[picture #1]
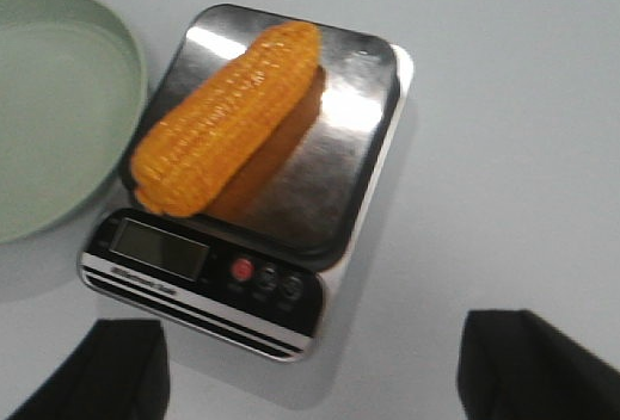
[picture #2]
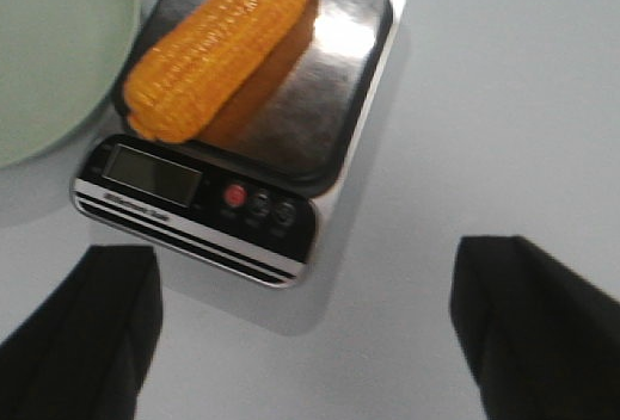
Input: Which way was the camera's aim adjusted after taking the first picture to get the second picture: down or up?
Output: down
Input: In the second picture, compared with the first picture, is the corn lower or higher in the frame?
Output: higher
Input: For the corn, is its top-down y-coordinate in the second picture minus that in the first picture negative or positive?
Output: negative
